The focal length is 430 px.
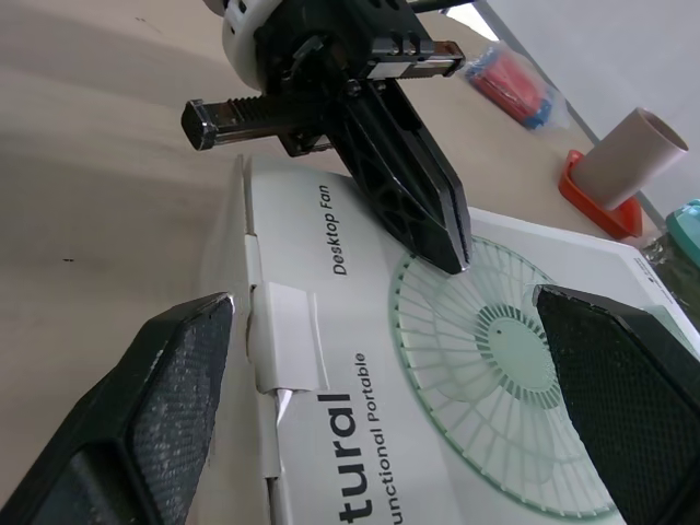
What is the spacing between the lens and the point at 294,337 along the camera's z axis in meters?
0.119

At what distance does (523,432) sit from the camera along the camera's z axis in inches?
5.35

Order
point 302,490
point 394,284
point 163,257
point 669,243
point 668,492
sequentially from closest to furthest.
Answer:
1. point 668,492
2. point 302,490
3. point 394,284
4. point 163,257
5. point 669,243

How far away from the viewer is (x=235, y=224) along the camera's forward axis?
0.151 metres

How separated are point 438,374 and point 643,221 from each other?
549 mm

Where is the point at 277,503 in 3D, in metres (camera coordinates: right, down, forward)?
(-0.017, 0.053, 0.094)

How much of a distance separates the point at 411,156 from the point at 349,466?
0.340 feet

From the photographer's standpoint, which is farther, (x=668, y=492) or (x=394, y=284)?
(x=394, y=284)

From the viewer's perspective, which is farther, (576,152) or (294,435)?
(576,152)

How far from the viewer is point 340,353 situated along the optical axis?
123 millimetres

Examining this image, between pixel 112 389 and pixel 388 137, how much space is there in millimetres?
123

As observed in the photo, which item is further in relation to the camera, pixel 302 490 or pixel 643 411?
pixel 302 490

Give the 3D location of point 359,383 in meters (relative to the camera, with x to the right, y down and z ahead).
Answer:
(0.001, 0.033, 0.120)

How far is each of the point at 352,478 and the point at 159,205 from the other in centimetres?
18.4

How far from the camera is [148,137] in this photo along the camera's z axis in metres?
0.253

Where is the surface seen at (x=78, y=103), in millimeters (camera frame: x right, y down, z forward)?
(-160, -94, 243)

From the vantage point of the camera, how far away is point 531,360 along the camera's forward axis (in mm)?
159

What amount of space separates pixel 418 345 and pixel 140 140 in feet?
0.687

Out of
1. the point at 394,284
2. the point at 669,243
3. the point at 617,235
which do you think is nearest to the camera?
the point at 394,284

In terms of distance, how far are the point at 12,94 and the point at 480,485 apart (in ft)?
0.947

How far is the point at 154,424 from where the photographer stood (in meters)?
0.063

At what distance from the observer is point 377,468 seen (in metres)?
0.108

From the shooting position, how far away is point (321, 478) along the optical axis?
0.328 feet
